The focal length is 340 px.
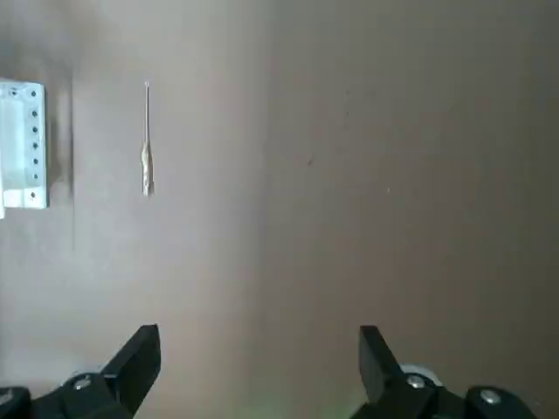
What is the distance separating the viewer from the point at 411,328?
63.6 cm

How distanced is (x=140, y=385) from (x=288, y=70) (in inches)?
21.30

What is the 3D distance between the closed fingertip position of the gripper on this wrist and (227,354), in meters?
0.560

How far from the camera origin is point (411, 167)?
587mm

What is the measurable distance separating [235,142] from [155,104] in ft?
0.501

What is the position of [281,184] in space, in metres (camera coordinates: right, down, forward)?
(0.002, -0.047, 0.600)

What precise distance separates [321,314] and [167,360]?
0.319m

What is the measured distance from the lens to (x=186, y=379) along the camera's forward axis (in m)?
0.671

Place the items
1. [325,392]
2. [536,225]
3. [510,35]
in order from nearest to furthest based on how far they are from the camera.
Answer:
[510,35], [536,225], [325,392]

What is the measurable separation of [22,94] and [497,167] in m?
0.825

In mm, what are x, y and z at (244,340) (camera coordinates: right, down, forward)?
(-71, 250, 653)

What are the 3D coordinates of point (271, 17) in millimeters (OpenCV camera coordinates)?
(-16, -319, 555)

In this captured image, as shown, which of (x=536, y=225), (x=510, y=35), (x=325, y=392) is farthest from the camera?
(x=325, y=392)

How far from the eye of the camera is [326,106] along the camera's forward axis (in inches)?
22.65

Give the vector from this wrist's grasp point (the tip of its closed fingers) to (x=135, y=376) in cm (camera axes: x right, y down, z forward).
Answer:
(-4.2, 0.3, -3.9)

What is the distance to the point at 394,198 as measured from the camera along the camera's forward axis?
1.959 ft

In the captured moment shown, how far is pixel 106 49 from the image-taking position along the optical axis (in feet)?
1.875

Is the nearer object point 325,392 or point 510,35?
point 510,35

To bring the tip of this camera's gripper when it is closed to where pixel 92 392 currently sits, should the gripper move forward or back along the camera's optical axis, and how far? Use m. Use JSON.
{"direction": "back", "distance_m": 0.064}

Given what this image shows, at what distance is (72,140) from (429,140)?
628 mm

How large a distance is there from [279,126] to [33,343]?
64.5 cm

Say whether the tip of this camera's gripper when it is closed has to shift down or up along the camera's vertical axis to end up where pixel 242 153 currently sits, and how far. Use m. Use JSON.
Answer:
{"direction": "up", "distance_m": 0.156}

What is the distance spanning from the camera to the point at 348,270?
62.2 cm

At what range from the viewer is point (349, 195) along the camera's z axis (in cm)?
59.9

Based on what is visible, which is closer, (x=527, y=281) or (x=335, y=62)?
(x=335, y=62)

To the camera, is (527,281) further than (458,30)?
Yes

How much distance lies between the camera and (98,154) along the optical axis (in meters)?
0.602
